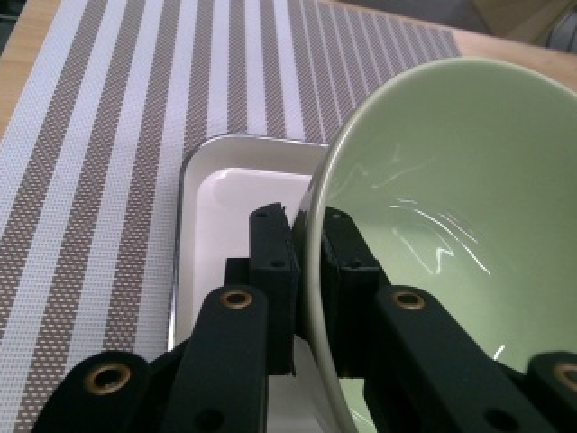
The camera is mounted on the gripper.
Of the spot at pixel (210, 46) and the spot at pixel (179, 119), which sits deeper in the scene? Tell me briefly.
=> The spot at pixel (210, 46) sits farther back.
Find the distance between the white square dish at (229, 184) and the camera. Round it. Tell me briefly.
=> Roughly 19 centimetres from the viewpoint.
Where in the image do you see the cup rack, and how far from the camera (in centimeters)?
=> I'd need a view that shows the cup rack, and this one doesn't.
